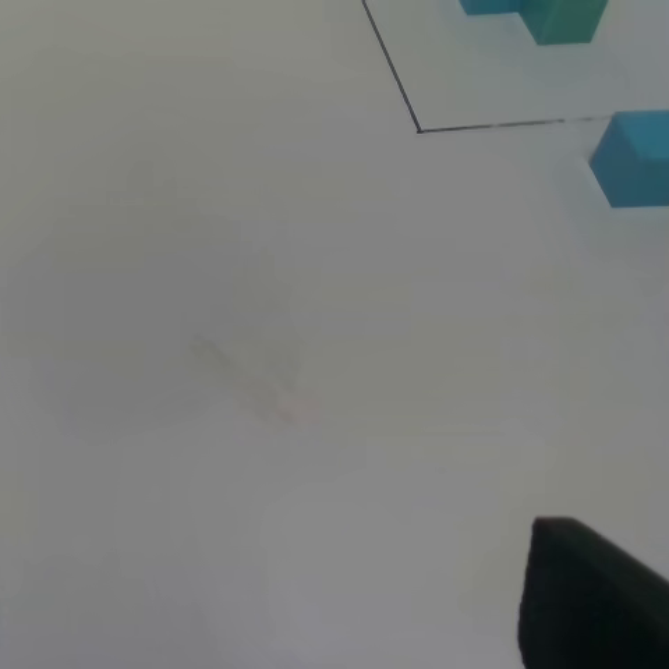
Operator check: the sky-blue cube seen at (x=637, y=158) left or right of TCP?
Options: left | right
right
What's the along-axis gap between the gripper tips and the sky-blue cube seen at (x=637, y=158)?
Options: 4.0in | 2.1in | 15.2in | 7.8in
15.2in
